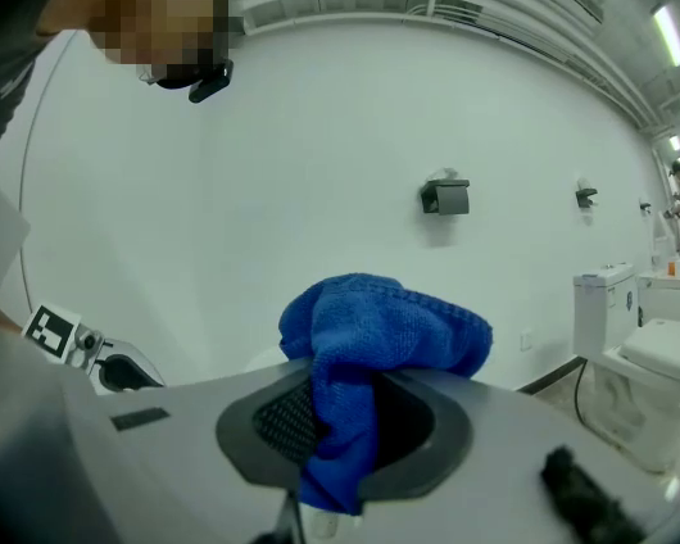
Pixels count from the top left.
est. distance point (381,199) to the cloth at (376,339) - 75 centimetres
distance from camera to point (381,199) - 74 centimetres
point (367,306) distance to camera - 9 centimetres
